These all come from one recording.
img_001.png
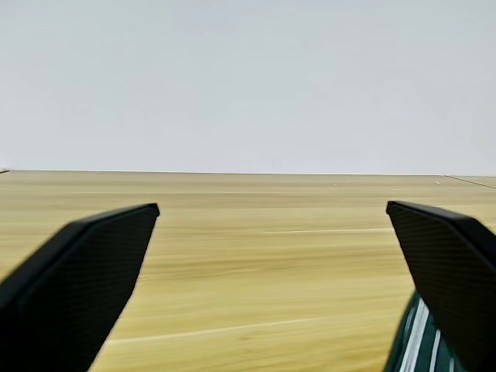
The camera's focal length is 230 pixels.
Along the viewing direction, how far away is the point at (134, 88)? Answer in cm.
It's roughly 62.2 cm from the lens.
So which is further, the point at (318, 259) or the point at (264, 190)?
I'd go with the point at (264, 190).
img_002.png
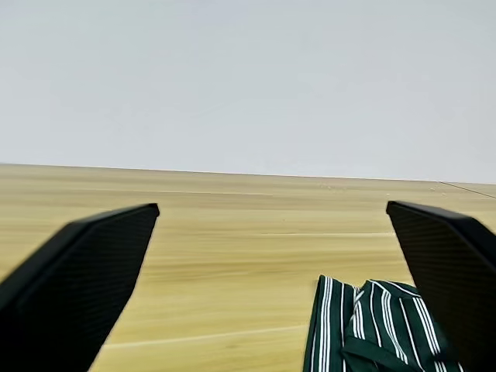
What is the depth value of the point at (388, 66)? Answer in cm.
68.8 cm or so.
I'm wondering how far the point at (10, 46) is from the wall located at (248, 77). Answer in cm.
Roughly 57.3 cm in a straight line.
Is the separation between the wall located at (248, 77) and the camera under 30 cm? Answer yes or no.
no
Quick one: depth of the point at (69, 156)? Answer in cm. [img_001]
About 65.9 cm from the camera.
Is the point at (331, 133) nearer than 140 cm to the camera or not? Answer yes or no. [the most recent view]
yes
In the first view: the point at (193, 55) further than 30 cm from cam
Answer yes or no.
yes
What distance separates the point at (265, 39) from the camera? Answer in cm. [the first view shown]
62.0 cm, roughly.
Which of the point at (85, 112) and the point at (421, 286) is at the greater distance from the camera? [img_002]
Probably the point at (85, 112).
